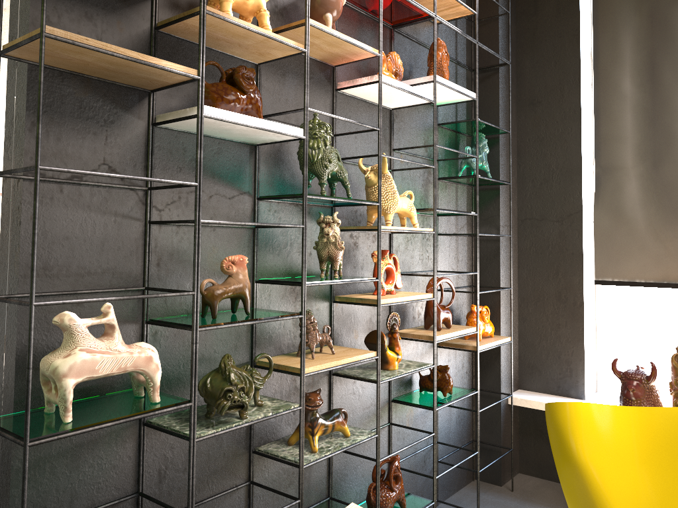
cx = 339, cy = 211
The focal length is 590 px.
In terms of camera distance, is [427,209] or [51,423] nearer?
[51,423]

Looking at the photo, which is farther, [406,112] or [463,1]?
[463,1]

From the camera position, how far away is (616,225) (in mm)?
3673

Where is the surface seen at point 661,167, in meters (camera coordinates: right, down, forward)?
(1.94, -0.27, 3.53)

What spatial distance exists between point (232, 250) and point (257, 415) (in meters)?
0.62

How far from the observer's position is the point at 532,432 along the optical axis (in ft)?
12.9

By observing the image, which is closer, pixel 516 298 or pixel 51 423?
pixel 51 423

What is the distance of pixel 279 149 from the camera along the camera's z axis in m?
2.50

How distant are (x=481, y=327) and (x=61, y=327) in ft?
8.43

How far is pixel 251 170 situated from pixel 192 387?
92 cm

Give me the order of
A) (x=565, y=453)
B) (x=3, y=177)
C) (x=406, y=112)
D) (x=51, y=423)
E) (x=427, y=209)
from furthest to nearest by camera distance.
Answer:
(x=406, y=112), (x=427, y=209), (x=565, y=453), (x=3, y=177), (x=51, y=423)

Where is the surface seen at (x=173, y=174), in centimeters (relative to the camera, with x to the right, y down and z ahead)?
(-59, -13, 208)

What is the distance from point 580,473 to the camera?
237cm

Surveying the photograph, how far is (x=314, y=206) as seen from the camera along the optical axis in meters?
2.67

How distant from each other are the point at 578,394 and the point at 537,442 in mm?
447

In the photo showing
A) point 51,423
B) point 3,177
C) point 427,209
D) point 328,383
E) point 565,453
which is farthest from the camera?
point 427,209

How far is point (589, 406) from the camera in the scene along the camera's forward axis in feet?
7.99

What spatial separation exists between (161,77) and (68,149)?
1.18ft

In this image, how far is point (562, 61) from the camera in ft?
12.9

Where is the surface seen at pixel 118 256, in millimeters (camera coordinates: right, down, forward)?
(-717, 145, 1901)

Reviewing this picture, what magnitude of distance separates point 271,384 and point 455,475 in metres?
1.84

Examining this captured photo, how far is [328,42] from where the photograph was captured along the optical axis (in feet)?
8.11

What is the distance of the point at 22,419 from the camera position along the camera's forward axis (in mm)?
1572
